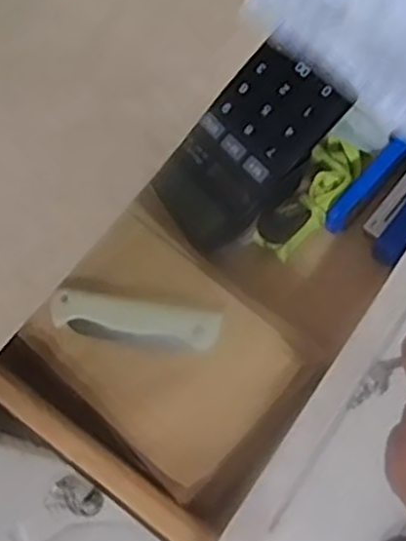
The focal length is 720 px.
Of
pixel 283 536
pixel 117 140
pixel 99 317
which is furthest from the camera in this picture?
pixel 283 536

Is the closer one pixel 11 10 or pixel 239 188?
pixel 11 10

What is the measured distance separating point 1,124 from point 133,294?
12.5cm

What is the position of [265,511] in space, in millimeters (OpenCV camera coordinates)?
(30, 112, 346)

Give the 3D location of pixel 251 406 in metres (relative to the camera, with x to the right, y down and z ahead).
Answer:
(0.027, 0.074, 0.401)

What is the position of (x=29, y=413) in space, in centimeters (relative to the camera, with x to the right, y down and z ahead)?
(-9.5, 7.8, 40.8)

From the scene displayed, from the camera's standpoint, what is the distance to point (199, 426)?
40.0 cm

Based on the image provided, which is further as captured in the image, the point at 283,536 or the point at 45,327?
the point at 283,536

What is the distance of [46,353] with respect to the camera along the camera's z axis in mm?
435

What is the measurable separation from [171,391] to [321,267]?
0.131 m

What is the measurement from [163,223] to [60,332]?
0.092 meters

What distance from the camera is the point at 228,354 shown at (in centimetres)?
41.5

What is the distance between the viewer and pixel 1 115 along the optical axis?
0.402m

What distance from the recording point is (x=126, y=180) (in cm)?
38.0

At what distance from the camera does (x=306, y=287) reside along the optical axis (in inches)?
18.54

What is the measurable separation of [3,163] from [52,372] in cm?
12.6

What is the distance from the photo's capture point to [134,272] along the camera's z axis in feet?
1.449

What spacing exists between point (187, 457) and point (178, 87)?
198mm

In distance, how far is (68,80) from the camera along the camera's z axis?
0.399 metres

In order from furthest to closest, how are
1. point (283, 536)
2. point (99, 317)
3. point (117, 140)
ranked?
point (283, 536), point (99, 317), point (117, 140)

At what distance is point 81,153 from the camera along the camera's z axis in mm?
387

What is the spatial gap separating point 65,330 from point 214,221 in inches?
4.71

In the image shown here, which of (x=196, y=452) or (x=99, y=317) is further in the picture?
(x=99, y=317)
